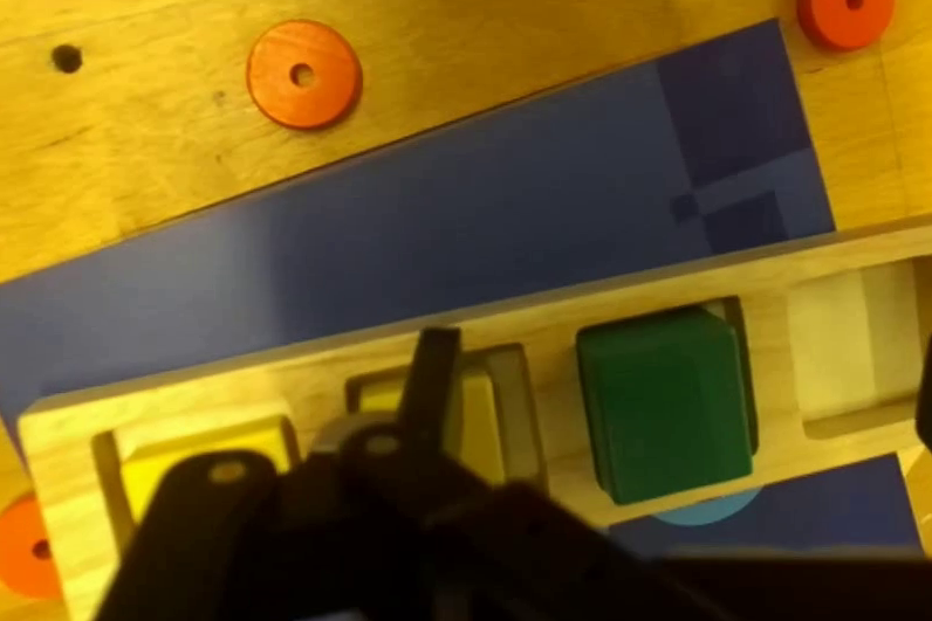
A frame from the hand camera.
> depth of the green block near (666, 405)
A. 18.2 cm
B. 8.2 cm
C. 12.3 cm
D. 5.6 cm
A.
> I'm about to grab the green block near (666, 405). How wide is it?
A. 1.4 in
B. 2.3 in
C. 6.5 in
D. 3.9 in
A.
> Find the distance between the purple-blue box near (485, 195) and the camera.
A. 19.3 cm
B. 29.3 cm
A.
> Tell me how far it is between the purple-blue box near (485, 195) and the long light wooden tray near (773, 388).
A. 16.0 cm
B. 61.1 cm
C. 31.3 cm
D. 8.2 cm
D.
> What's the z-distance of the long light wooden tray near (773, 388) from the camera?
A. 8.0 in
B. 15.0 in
A.
